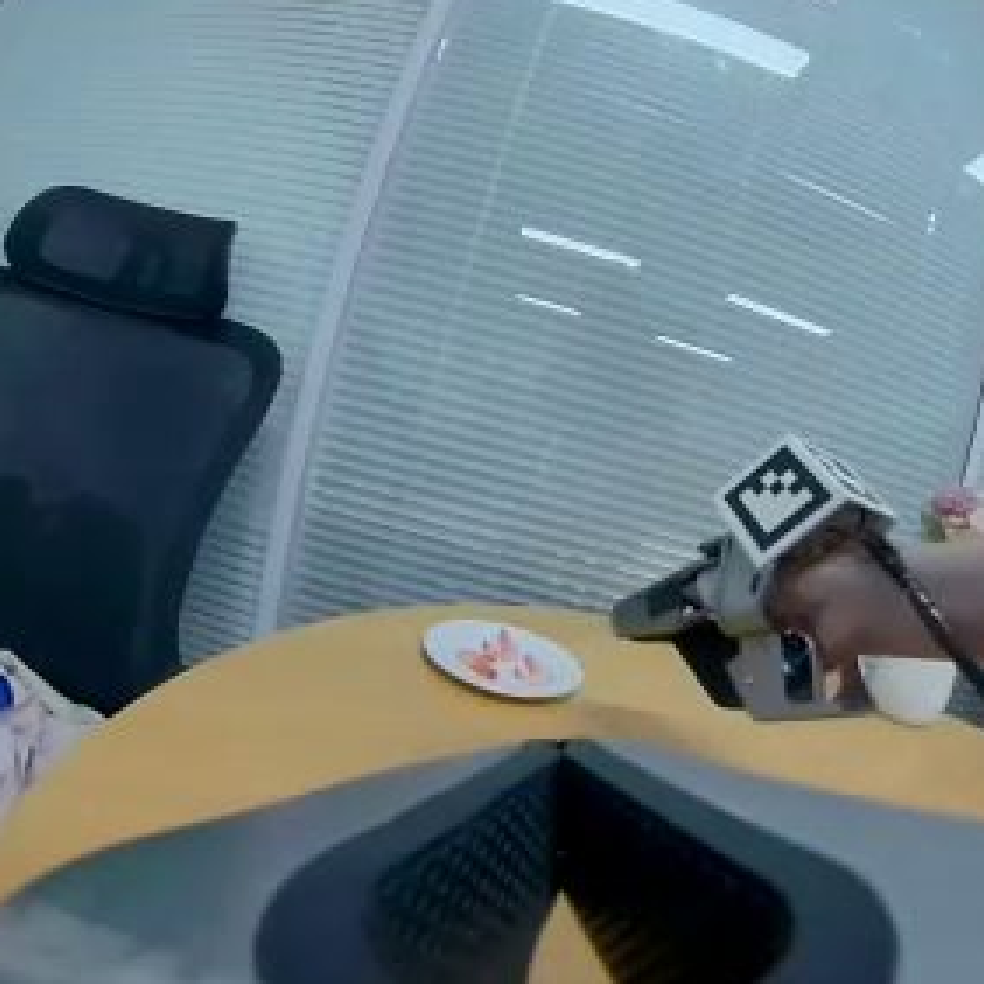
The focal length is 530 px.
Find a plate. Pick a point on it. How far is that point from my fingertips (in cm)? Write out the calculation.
Where the fingertips would meet: pixel (573, 709), depth ≈ 11.0 cm
Plate: pixel (463, 656), depth ≈ 46.4 cm
Forward = object depth - fingertip depth = 46.4 - 11.0 = 35.4 cm
Right of the fingertips ≈ -7.5 cm
Down from the fingertips ≈ 12.1 cm
Total distance = √(forward² + right² + down²) = √(35.4² + (-7.5)² + 12.1²) = 38.2 cm
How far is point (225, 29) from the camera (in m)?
0.657
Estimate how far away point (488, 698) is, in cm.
42.0
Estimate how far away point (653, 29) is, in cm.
70.1
